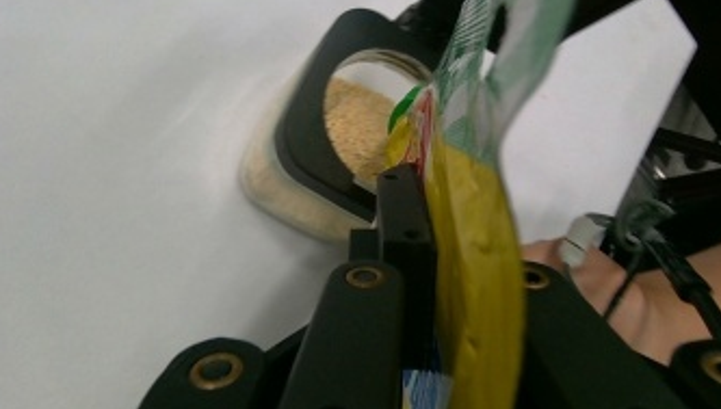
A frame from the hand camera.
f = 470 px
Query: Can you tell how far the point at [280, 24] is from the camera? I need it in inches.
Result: ~9.9 inches
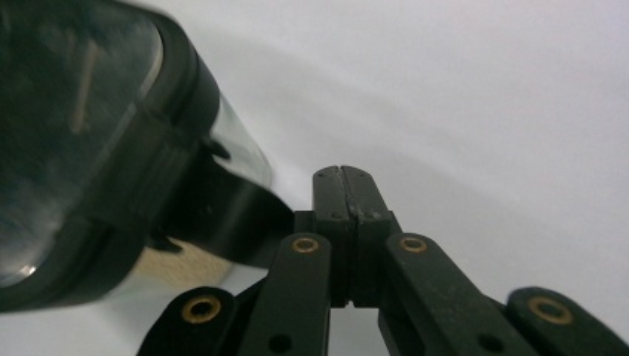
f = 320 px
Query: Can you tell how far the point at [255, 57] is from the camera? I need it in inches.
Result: ~7.0 inches
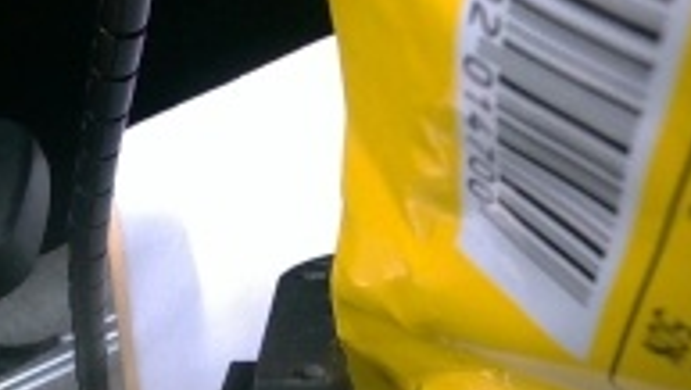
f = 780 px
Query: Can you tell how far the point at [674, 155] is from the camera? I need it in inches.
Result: ~2.2 inches
